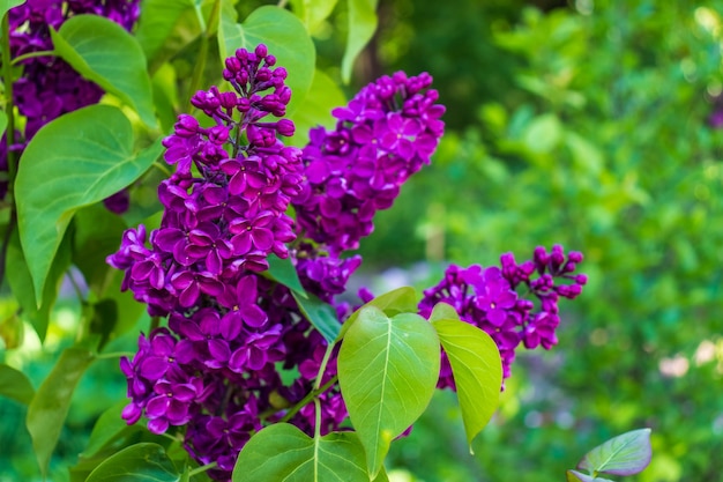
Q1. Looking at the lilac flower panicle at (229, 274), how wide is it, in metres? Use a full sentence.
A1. The span of the lilac flower panicle at (229, 274) from edge to edge is 0.087 metres.

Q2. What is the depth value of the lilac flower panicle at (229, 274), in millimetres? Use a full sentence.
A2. The lilac flower panicle at (229, 274) appears at a camera distance of 458 millimetres.

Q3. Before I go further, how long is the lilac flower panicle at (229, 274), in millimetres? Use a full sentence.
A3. The span of the lilac flower panicle at (229, 274) along its longest direction is 158 millimetres.

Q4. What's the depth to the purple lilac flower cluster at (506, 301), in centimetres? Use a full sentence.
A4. The estimated depth of the purple lilac flower cluster at (506, 301) from the camera is 49.7 centimetres.

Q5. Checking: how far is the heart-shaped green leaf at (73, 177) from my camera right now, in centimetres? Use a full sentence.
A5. Relative to the camera, the heart-shaped green leaf at (73, 177) sits at a depth of 51.7 centimetres.

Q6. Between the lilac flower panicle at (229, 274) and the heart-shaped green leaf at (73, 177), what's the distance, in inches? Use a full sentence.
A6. The heart-shaped green leaf at (73, 177) lies at a distance from the lilac flower panicle at (229, 274) of about 3.9 inches.

